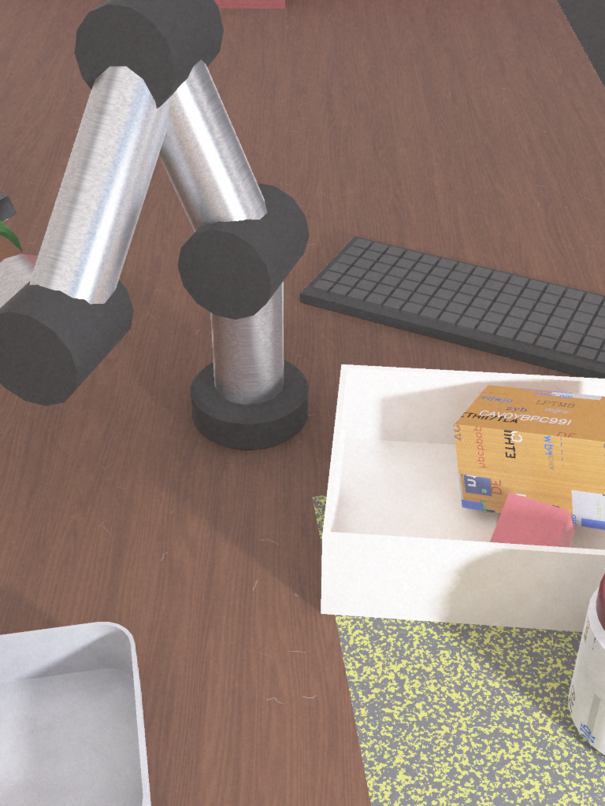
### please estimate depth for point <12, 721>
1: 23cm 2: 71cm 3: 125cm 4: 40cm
2

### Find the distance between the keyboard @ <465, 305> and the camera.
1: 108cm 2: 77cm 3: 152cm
1

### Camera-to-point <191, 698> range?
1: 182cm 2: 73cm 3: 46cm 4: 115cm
2

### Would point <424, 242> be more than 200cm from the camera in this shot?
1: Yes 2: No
2

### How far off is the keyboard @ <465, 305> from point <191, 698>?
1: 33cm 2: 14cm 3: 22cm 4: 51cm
4

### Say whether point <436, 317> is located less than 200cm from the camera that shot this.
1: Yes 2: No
1

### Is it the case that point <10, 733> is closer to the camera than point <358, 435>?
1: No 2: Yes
2

